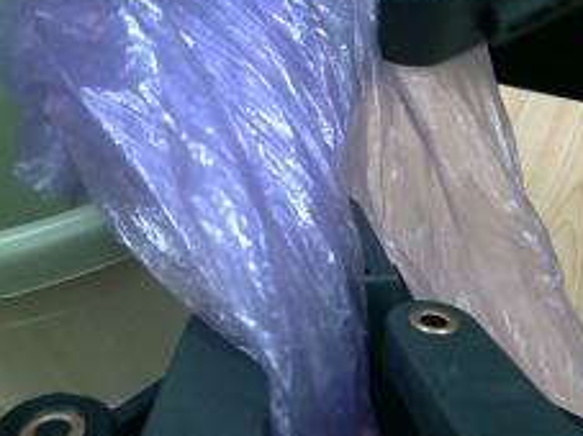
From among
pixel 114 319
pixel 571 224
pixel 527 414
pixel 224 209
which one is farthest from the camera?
pixel 571 224

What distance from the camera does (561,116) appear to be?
1.463 ft

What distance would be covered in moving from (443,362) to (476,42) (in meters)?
0.076

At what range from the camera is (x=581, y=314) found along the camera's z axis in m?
0.317

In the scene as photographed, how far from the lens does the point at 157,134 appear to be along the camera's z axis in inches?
3.28

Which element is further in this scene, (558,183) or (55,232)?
(558,183)

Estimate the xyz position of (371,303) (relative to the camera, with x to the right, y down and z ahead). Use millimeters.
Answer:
(11, 13, 82)

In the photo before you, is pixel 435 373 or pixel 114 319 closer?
pixel 435 373

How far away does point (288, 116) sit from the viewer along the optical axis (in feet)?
0.295

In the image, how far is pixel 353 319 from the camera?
0.080 metres

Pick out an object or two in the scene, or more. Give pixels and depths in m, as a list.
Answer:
- bag (224,114): 0.087 m

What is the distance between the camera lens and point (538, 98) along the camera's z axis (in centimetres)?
46.3

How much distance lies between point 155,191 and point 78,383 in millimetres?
92

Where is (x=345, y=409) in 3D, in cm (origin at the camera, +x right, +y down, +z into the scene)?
(0.7, 2.7, 7.7)

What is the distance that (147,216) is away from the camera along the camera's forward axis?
0.261 ft

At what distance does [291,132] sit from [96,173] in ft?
0.102

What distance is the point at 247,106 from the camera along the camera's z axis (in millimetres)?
89

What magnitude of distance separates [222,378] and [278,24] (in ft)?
0.209
